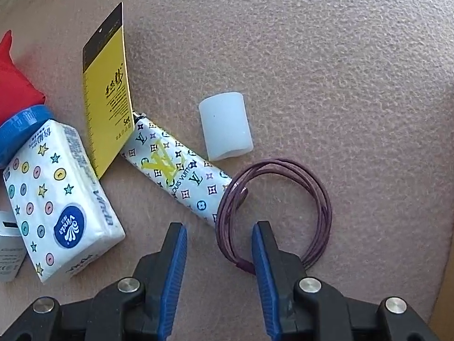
<question>Which of the white silicone cap at <225, 126> or the patterned lighter leaves more empty space between itself and the bottom of the image?</question>
<answer>the white silicone cap</answer>
<question>Going sideways from the left border of the picture to the tissue pack, would the path cross the white silicone cap at <225, 126>'s horizontal position?</question>
<answer>no</answer>
<question>If I put my fingers on the right side of the yellow card at <108, 105>, from the camera's view, are they between the yellow card at <108, 105> and the patterned lighter?</question>
<answer>yes</answer>
